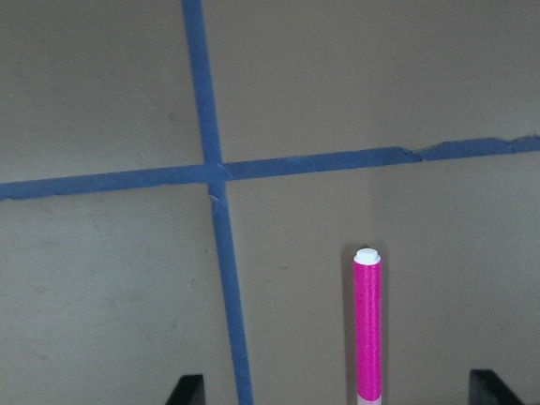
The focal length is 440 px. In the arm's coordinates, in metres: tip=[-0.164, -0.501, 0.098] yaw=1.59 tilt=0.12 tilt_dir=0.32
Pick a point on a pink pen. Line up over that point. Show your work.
Pink pen: at (367, 262)
Spot straight below the gripper: (315, 282)
Error right in the picture ≈ 0.030 m
Error up in the picture ≈ 0.015 m
Picture right, in the arm's axes = (cos(yaw), sin(yaw)) = (cos(1.59), sin(1.59)) = (-0.019, 1.000)
Picture up, in the arm's axes = (-sin(yaw), cos(yaw)) = (-1.000, -0.019)
Move = error right × picture right + error up × picture up = 0.030 × (-0.019, 1.000) + 0.015 × (-1.000, -0.019) = (-0.016, 0.030) m
New position = tip + move = (-0.164, -0.501) + (-0.016, 0.030) = (-0.180, -0.471) m
Distance to move = √((-0.016)² + 0.030²) = 0.034 m
Lined up already (within 0.02 m)? 0.034 ≥ 0.02, so no
